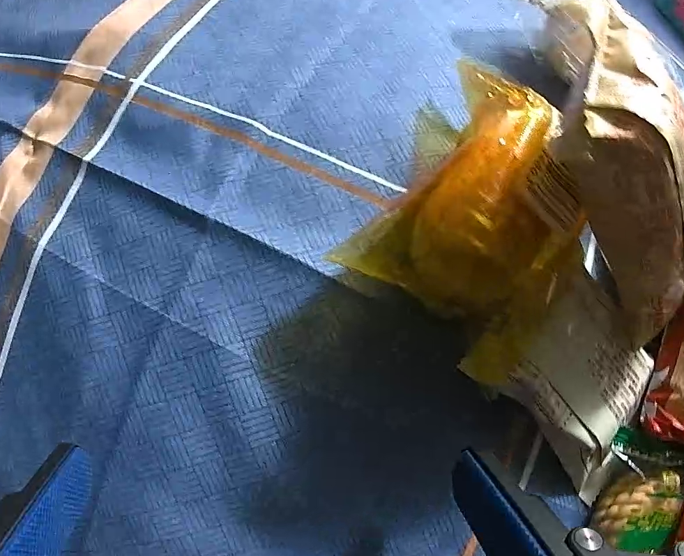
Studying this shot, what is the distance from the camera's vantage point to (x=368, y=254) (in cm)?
12.5

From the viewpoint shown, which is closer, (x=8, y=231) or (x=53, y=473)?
(x=53, y=473)

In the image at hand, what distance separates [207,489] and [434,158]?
0.145 metres

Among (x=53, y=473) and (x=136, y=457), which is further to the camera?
(x=136, y=457)

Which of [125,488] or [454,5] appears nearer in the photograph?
[125,488]

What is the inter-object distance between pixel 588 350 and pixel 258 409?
116 millimetres

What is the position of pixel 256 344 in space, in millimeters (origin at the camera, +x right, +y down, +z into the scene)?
(-28, 22, 136)

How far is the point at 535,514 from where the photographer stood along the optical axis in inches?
2.99

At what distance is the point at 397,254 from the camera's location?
0.409 ft

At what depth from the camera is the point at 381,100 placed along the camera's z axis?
16.5cm

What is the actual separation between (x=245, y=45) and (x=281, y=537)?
0.194 metres

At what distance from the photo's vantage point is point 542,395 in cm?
12.7

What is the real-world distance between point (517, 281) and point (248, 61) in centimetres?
13.5

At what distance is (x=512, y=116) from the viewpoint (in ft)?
0.398

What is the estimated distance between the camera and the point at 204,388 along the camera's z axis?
131 millimetres

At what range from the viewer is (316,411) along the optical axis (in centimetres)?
13.3

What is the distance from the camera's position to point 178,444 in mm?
125

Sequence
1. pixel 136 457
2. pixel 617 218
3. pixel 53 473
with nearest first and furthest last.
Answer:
pixel 53 473
pixel 617 218
pixel 136 457

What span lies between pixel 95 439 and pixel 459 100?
0.641ft

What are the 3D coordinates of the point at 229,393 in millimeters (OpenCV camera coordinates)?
(-36, 37, 131)

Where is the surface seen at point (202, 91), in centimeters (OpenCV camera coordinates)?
(-5.4, -7.8, 15.7)

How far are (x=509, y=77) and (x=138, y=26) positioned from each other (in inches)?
6.92

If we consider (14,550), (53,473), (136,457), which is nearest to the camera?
(14,550)
